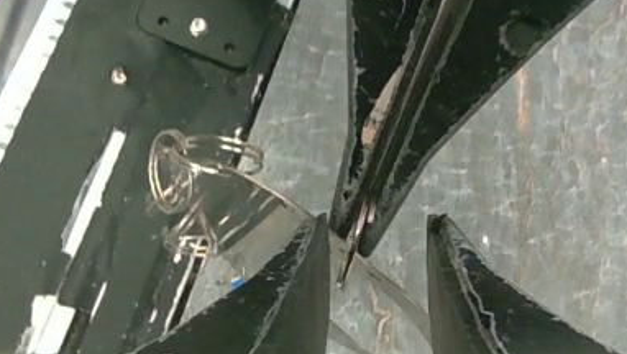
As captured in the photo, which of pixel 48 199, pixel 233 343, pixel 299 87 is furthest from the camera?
pixel 299 87

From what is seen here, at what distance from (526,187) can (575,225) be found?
42mm

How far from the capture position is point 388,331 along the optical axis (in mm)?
420

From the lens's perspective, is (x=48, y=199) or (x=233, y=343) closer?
(x=233, y=343)

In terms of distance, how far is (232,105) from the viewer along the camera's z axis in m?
0.423

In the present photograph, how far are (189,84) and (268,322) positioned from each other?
0.341 m

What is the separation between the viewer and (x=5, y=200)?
39.0cm

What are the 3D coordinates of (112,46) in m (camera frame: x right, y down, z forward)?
(-0.113, -0.074, 0.412)

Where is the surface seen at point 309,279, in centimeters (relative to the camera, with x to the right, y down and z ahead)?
(0.0, 1.6, 11.4)

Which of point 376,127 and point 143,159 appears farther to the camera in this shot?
point 143,159

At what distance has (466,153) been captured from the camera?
17.65 inches

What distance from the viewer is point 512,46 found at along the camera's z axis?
12.5 centimetres

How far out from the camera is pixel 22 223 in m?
0.389

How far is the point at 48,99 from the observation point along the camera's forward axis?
1.318 feet

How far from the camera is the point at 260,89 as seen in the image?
42.9 cm

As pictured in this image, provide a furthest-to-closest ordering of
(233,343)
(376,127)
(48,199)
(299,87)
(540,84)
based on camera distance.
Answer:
(540,84) → (299,87) → (48,199) → (376,127) → (233,343)

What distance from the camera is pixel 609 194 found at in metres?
0.463

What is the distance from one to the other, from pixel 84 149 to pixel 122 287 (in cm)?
7.8

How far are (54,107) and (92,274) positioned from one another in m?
0.093

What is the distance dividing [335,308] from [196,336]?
33.4 centimetres

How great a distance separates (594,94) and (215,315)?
0.439 meters

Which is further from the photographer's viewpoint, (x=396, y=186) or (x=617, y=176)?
(x=617, y=176)

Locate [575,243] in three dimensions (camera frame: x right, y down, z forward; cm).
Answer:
(17.2, 4.4, 45.2)
